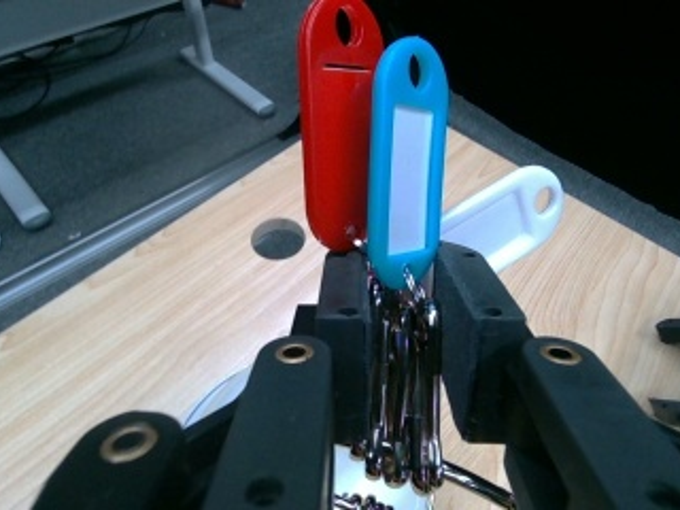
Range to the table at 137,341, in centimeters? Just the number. 37
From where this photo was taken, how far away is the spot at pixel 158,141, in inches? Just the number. 57
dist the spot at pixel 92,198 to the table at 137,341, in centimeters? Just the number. 108
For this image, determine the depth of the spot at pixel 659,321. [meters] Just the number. 0.37
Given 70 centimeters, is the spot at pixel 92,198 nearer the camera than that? no
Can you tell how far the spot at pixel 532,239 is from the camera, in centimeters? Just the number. 13
